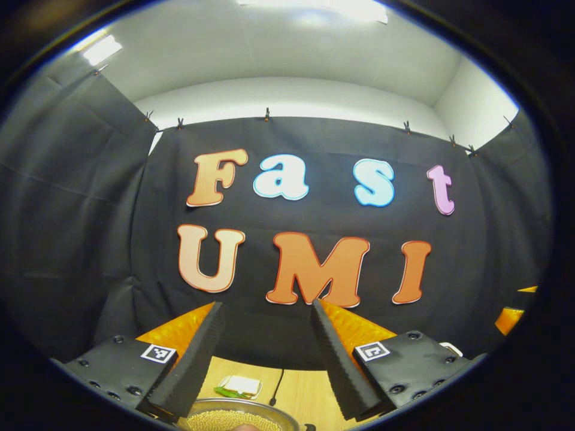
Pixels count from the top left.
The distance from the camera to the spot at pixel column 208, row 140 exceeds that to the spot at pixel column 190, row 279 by 111 mm.
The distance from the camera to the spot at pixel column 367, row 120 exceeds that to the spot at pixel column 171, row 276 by 398 mm.
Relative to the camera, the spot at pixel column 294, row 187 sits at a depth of 671 mm.
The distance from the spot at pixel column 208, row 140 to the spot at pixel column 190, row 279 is 703 mm.
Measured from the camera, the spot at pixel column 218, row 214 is 694 mm away.
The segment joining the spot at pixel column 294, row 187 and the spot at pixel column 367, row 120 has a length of 910 mm.
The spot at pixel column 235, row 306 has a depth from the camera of 626 mm.
